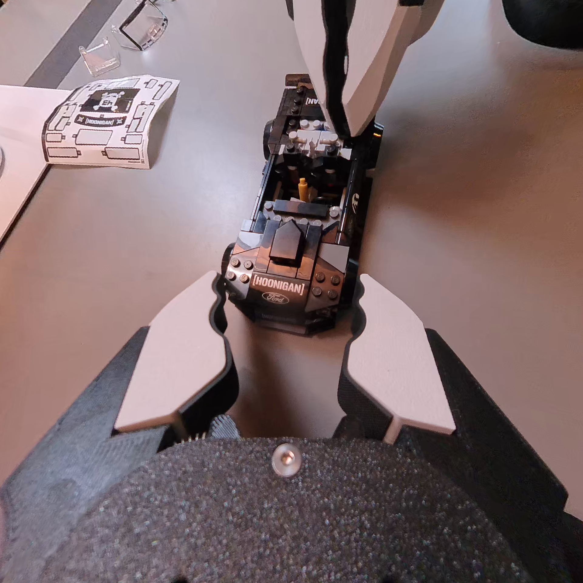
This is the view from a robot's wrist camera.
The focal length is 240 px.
(1) Camera distance of the car at (296, 240)?
Solution: about 12.8 centimeters
(2) How far does the camera sit from the spot at (353, 245)?
Solution: about 15.4 centimeters
(3) How much distance separates the camera from the spot at (22, 252)?
Solution: about 20.2 centimeters
(4) How far does the spot at (362, 258) lie from the point of view of this shot?
Solution: about 15.8 centimeters
(5) Camera distance of the spot at (214, 406)?
Solution: about 6.8 centimeters
(6) How far off is the spot at (417, 259) from whoever took this picture?
Solution: about 15.3 centimeters
(7) In terms of distance to the camera, which is greater: the spot at (450, 357) or the spot at (5, 521)?
Solution: the spot at (5, 521)
